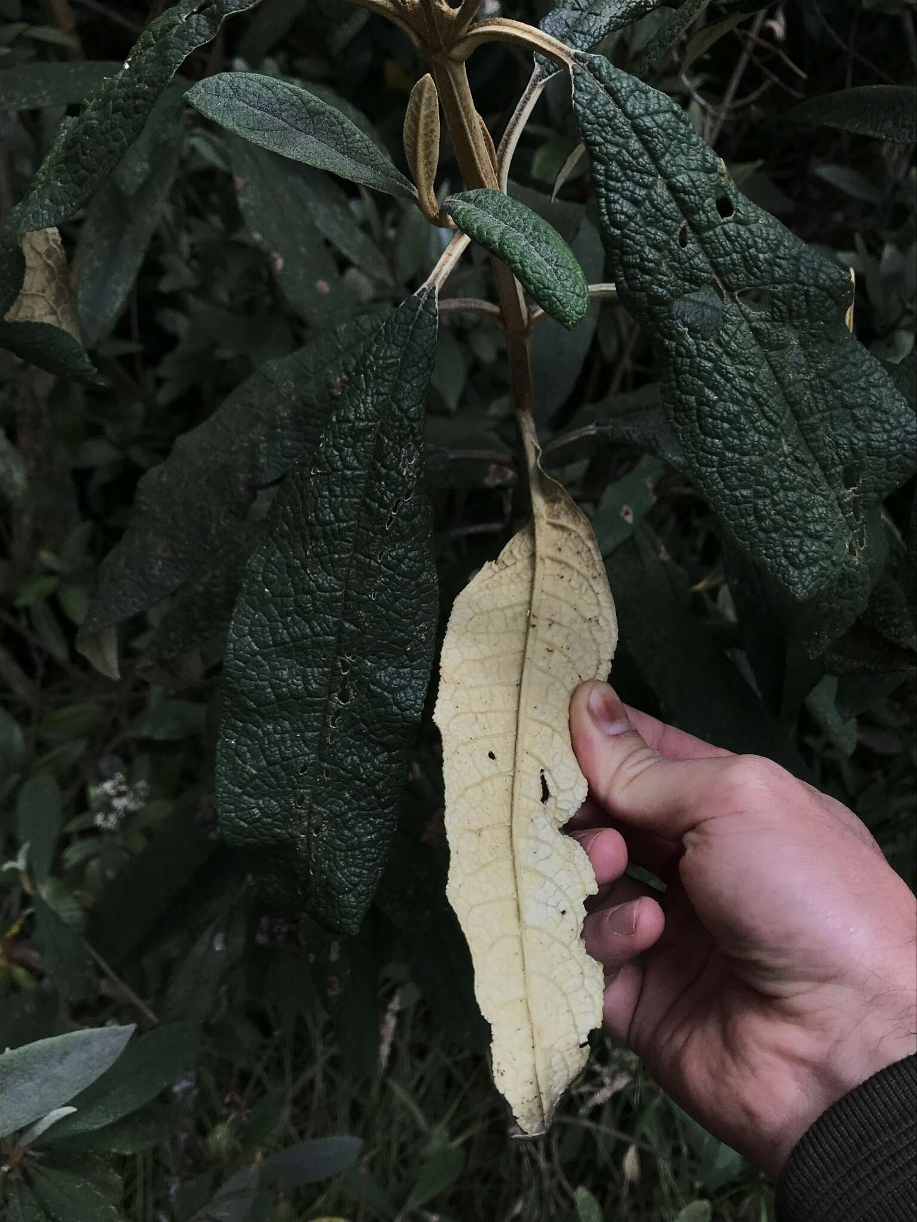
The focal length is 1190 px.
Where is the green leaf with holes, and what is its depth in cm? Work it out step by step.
Pixel: (334, 643)
Endpoints: (295, 907), (408, 301)
Apparent size = sqrt((408 - 295)^2 + (907 - 301)^2) = 616 px
True size: about 21.0 cm
Depth = focal length * true size / apparent size = 1190 * 21.0 / 616 = 40.6 cm
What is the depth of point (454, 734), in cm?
41.0
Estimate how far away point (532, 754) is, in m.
0.417
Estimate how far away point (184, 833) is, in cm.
60.4
